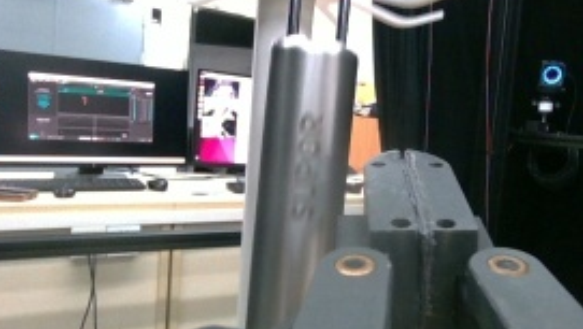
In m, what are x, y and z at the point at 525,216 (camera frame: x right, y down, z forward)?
(0.741, 0.164, 1.387)

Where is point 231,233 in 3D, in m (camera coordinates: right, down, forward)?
(-0.133, 0.157, 1.091)

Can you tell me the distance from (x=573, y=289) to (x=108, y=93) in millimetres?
1551

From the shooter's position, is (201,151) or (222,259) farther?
(201,151)

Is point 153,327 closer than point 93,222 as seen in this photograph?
No

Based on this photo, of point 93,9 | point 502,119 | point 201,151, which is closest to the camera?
point 502,119

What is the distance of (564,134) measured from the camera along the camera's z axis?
1.21 meters

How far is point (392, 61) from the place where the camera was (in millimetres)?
1969

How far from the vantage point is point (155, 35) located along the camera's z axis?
416.7 cm

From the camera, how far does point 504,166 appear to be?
4.448 ft

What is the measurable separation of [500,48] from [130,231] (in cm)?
109.3

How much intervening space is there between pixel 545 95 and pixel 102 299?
138.4cm

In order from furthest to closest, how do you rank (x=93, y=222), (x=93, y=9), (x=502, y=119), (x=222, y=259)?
(x=93, y=9), (x=222, y=259), (x=502, y=119), (x=93, y=222)

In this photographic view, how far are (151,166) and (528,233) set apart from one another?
4.175ft

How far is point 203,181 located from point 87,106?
0.44 metres

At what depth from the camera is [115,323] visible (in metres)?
1.37

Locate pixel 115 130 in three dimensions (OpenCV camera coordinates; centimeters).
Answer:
(-56.9, -11.3, 161.4)

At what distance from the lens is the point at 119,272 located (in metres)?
1.36

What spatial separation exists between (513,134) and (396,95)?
690mm

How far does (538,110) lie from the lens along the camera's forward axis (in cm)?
129.7

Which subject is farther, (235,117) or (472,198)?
(235,117)

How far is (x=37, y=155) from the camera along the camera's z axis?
1536 millimetres

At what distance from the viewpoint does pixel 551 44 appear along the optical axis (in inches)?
50.14
